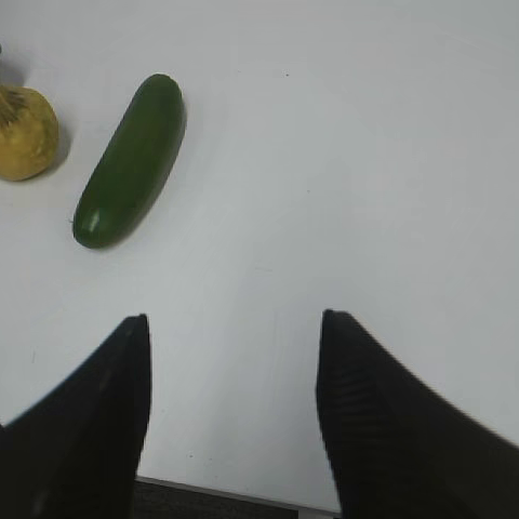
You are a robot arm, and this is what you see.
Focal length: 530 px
Looking through the camera, the pear is about 38.7 cm away.
The lateral move that lines the hand up with the pear is 15.7 cm to the left.
